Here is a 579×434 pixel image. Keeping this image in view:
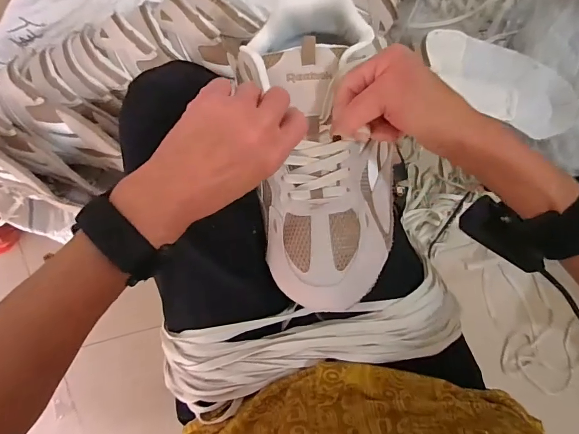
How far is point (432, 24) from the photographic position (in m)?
0.697

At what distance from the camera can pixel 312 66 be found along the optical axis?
319 mm

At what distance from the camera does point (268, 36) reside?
355mm

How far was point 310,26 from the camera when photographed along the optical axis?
0.373 meters

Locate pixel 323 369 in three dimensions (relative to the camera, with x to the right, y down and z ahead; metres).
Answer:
(0.031, 0.139, 0.361)

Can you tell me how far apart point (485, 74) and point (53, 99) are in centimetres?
65.4

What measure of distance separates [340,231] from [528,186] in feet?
0.457

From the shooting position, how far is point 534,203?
0.262 meters

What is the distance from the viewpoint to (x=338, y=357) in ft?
1.194

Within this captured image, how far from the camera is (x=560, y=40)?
1.999 feet

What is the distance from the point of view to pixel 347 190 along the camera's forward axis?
0.335 m

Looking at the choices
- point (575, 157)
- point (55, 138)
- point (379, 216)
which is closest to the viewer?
point (379, 216)

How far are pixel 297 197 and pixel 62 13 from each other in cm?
56.0

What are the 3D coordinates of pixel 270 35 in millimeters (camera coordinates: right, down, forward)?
(-16, -165, 354)

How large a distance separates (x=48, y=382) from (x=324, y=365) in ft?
0.721

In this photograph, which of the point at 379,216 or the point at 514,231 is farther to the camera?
the point at 379,216

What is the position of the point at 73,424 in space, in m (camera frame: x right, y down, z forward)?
(-0.426, 0.408, 0.790)

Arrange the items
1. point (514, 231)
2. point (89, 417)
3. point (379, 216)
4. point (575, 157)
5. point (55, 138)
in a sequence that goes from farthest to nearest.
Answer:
point (89, 417) → point (575, 157) → point (55, 138) → point (379, 216) → point (514, 231)

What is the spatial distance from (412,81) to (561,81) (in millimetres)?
504

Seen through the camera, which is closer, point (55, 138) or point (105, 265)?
point (105, 265)

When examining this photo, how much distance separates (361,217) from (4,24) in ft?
2.023

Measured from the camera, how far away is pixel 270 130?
24.9cm
